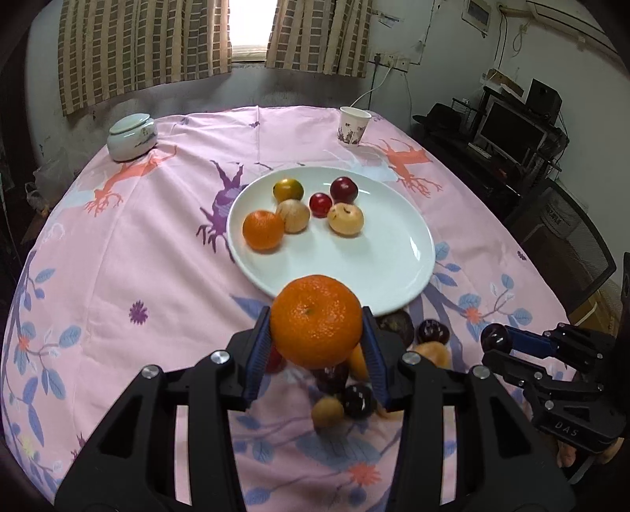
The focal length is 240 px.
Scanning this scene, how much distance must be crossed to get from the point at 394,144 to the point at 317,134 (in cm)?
19.2

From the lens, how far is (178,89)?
32.05 inches

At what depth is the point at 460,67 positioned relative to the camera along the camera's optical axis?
0.96 meters

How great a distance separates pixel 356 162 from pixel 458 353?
1.259 feet

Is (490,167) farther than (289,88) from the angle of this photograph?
No

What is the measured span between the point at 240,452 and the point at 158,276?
0.20 meters

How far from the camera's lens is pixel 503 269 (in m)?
0.31

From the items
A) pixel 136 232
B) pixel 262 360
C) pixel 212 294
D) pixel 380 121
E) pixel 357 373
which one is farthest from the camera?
pixel 380 121

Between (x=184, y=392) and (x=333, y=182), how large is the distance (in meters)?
0.32

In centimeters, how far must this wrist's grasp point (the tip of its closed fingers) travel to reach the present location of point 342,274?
14.2

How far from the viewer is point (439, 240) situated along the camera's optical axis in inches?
13.23

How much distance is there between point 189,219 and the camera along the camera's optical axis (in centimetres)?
29.6

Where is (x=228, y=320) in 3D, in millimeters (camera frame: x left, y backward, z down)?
(84, -218, 68)

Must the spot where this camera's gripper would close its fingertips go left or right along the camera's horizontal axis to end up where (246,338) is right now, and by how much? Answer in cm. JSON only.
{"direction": "left", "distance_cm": 2.8}

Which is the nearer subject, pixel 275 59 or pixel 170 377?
pixel 170 377

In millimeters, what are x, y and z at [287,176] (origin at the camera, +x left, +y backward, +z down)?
(41, -348, -109)

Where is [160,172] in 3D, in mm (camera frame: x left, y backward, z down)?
(281, -360, -142)

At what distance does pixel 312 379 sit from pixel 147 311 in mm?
182

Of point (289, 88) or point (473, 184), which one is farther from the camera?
point (289, 88)

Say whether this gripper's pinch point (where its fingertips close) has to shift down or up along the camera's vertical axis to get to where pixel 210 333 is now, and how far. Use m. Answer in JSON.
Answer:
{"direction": "down", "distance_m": 0.045}

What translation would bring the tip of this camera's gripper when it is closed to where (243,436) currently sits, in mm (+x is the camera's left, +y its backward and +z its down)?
(58, -16, 116)

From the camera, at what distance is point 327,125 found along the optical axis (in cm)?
58.6

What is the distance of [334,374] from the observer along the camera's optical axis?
0.17m

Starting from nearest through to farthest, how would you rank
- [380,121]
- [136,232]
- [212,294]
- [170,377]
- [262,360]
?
[170,377] → [262,360] → [212,294] → [136,232] → [380,121]

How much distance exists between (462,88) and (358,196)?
144.7 centimetres

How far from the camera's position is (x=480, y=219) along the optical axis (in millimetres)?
382

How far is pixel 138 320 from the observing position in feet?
0.65
